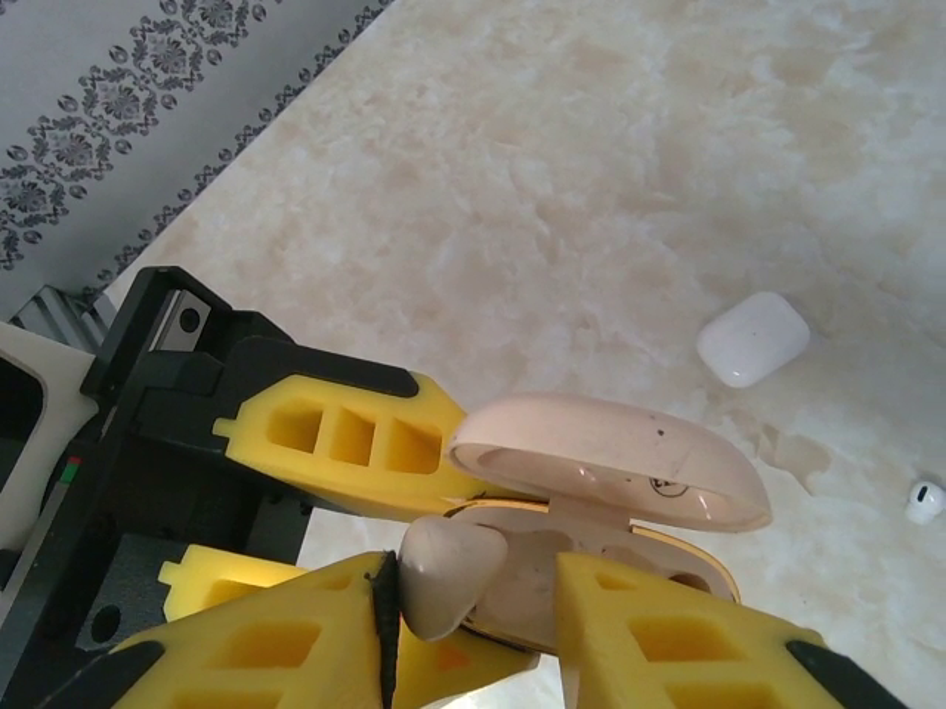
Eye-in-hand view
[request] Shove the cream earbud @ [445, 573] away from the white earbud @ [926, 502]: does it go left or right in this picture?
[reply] left
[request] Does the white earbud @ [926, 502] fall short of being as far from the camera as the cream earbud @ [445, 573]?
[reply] no
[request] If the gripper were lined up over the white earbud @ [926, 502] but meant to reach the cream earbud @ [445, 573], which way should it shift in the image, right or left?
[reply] left
